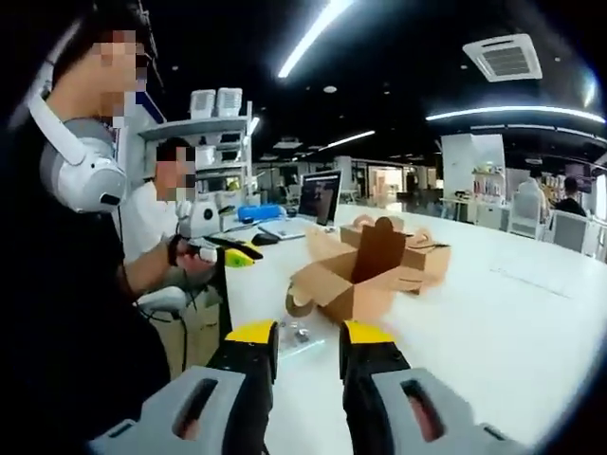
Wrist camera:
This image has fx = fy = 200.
**Question:** I want to know how far the laptop is from the camera. Report lengths in inches. Digits only.
**Answer:** 37.6

**Question:** Which is the more faraway one, the spot at pixel column 294, row 74 or the spot at pixel column 257, row 316?
**Answer:** spot at pixel column 294, row 74

**Question:** How far would I have to move to get from the spot at pixel column 416, row 362 to the spot at pixel column 324, row 370 in a straight line? Report lengths in inches. Digits only.
**Answer:** 4.5

